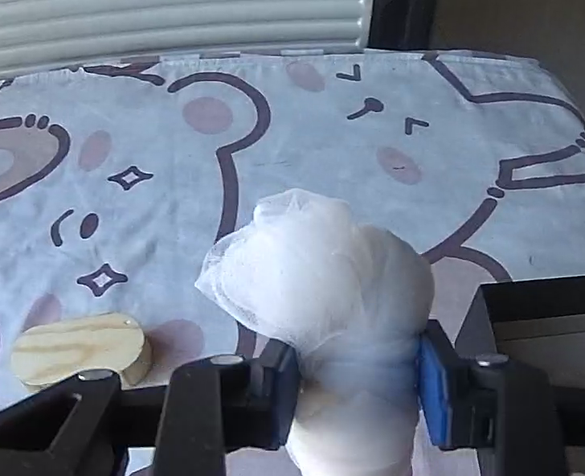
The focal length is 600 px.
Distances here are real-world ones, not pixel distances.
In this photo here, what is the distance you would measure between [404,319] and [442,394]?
0.102 ft

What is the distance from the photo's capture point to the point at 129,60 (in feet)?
1.870

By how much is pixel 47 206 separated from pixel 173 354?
0.589 feet

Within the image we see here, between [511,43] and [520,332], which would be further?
[511,43]

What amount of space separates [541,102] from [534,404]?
0.534 metres

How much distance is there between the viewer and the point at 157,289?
417 mm

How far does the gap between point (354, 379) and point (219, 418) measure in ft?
0.179

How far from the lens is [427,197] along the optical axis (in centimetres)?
47.1

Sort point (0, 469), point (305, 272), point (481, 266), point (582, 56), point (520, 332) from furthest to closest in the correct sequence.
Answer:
point (582, 56) → point (481, 266) → point (520, 332) → point (305, 272) → point (0, 469)

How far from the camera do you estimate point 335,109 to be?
53.6 cm

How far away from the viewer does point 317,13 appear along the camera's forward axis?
564 mm

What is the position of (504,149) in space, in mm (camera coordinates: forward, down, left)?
(504, -77, -186)

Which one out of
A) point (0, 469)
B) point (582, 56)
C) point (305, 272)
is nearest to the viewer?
point (0, 469)

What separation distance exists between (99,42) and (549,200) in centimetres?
45.2

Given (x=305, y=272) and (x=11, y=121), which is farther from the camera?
(x=11, y=121)

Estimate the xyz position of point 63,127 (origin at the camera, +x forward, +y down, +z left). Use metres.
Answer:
(0.524, -0.099, 0.214)

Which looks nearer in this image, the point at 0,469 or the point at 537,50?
the point at 0,469

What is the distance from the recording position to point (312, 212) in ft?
0.457

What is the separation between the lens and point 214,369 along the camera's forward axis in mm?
102

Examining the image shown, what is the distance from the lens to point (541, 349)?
1.236ft

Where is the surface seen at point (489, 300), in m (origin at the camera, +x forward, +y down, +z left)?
(0.343, 0.038, -0.116)

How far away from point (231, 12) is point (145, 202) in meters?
0.215

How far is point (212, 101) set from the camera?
541 mm
